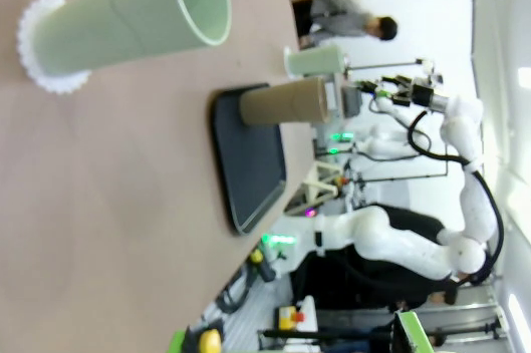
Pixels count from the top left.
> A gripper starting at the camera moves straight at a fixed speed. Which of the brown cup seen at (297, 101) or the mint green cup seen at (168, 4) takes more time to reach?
the brown cup
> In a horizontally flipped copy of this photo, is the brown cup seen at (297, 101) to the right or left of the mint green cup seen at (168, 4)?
left
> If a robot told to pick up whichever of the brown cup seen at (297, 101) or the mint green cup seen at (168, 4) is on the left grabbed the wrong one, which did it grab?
the brown cup
